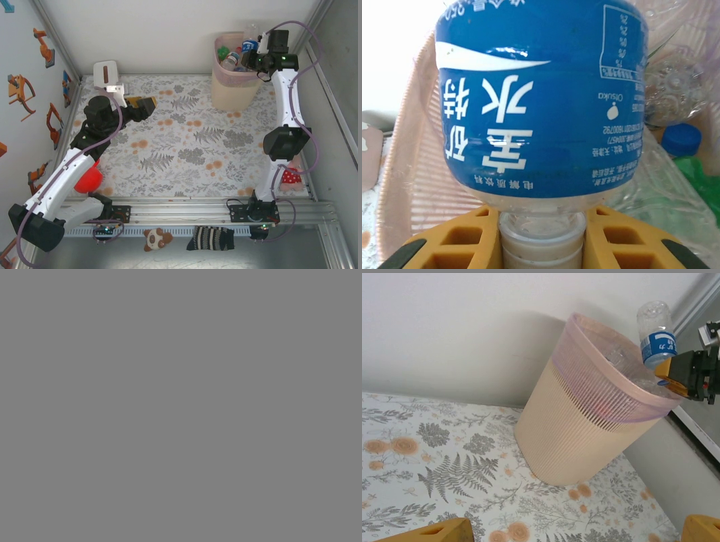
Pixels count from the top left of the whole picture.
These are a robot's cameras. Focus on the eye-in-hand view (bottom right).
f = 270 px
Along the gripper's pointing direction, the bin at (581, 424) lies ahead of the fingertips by 362 mm.
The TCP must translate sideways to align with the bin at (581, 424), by 10 mm to the right.
